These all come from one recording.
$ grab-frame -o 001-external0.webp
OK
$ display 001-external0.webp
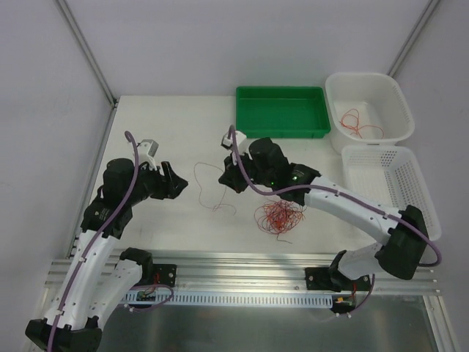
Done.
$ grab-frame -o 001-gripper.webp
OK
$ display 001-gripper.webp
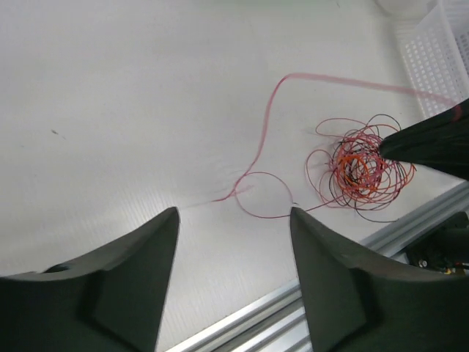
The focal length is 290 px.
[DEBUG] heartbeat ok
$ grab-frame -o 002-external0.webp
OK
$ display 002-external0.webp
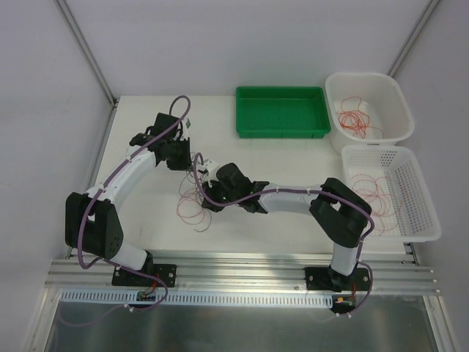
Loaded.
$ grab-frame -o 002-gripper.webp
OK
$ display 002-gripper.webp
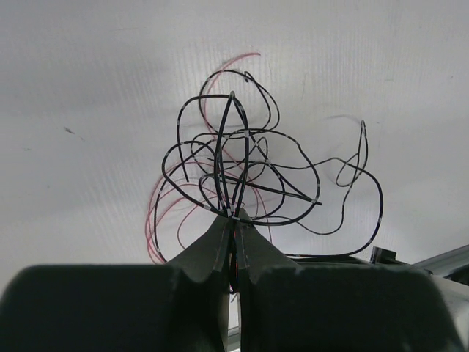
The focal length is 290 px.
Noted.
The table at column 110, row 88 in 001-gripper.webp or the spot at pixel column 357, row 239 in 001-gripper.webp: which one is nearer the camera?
The table at column 110, row 88 in 001-gripper.webp.
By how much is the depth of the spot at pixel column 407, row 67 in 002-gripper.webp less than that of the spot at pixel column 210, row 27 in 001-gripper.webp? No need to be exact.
127 mm.
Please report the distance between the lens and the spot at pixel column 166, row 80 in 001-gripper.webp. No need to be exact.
Approx. 374 mm.
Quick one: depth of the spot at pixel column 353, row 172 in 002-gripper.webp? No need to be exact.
Approx. 315 mm.
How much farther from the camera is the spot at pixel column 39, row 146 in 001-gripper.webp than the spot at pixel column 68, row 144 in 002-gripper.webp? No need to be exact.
85 mm.
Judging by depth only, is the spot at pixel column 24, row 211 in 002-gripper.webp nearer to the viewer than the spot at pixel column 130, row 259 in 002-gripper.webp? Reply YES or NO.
YES.
